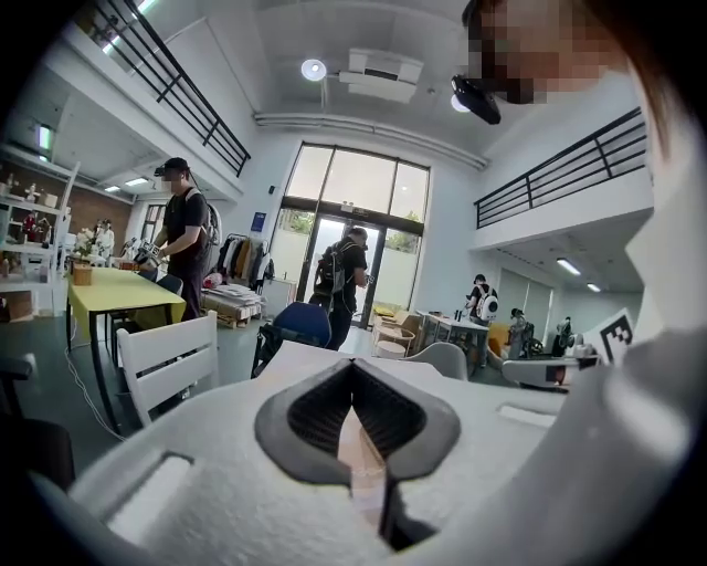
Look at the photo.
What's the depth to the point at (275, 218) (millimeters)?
Close to 3576 mm.
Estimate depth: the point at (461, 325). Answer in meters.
The point at (461, 325) sits about 2.076 m away.
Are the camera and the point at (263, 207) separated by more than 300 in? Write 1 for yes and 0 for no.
0
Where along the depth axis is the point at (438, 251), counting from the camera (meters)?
About 3.556 m from the camera.
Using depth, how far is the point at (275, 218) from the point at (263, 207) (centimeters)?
approx 37.8 cm
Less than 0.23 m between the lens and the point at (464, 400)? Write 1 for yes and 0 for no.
0
